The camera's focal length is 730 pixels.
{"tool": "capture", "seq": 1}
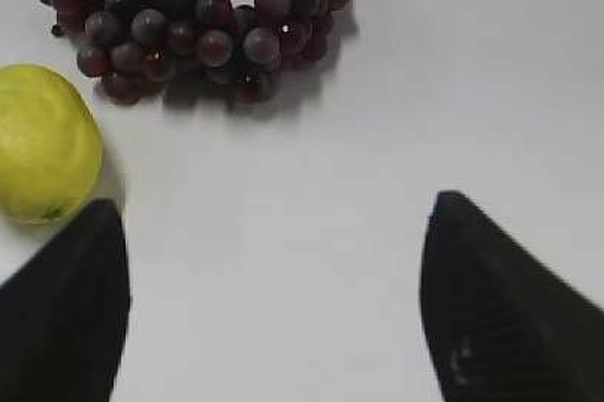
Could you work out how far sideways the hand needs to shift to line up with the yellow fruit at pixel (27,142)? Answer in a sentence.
Lining my fingers up with the yellow fruit at pixel (27,142) takes a sideways move of 0.105m to the left.
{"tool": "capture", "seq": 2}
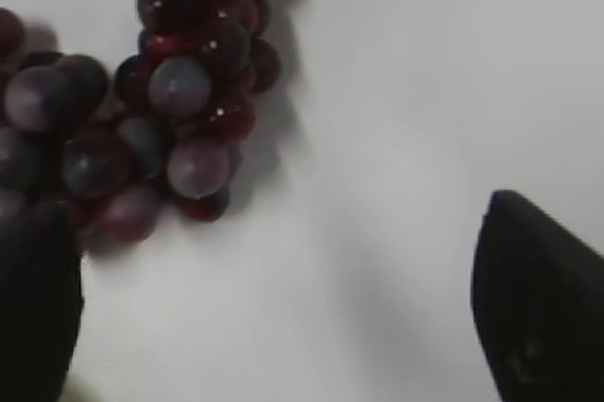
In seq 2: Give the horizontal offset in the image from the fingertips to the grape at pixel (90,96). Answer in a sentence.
Relative to the jaws, the side-to-side position of the grape at pixel (90,96) is 0.053m to the left.
